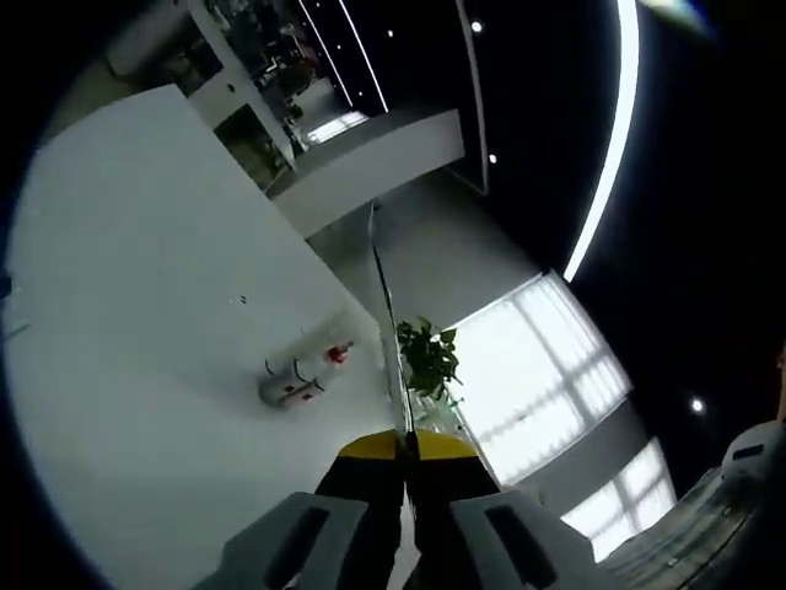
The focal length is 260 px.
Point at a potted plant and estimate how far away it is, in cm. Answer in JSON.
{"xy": [425, 357], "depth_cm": 110.9}
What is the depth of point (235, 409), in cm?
26.4
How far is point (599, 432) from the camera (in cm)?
187.6
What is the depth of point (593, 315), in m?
2.352
